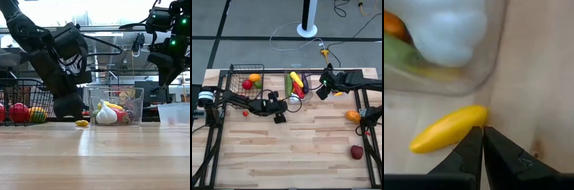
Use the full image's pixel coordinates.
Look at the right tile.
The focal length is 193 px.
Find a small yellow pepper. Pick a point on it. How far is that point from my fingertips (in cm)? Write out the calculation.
Where the fingertips would meet: at (482, 134), depth ≈ 11.0 cm
Small yellow pepper: at (448, 128), depth ≈ 12.3 cm
Forward = object depth - fingertip depth = 12.3 - 11.0 = 1.3 cm
Right of the fingertips ≈ -2.1 cm
Down from the fingertips ≈ -0.1 cm
Total distance = √(forward² + right² + down²) = √(1.3² + (-2.1)² + (-0.1)²) = 2.5 cm
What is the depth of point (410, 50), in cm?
13.2
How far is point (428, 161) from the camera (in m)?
0.140
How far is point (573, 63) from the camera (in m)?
0.114
